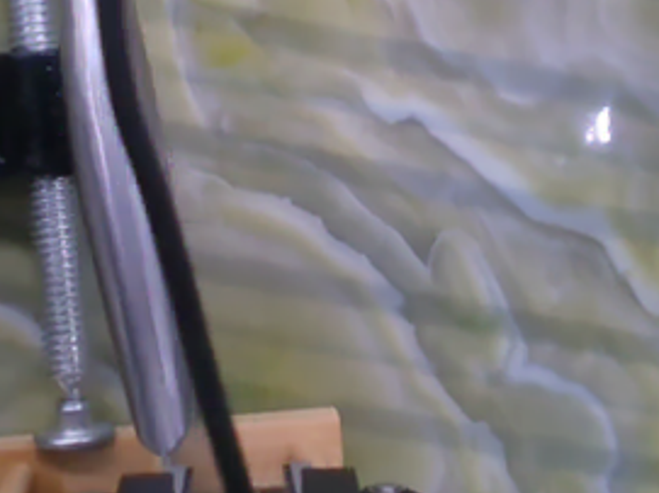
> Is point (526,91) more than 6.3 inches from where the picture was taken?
yes
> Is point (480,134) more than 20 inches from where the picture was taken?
no
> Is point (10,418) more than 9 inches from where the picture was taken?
yes
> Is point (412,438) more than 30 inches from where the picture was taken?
no
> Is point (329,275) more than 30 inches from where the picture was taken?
no
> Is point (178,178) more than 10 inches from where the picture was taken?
yes
